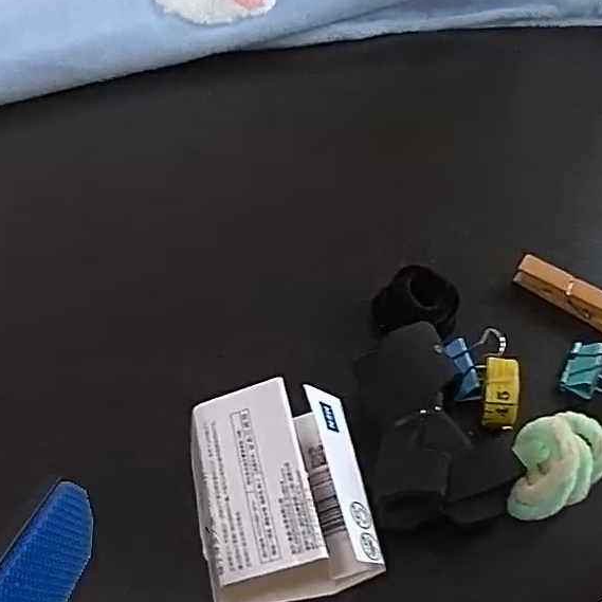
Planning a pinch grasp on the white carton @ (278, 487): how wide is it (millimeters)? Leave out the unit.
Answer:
54
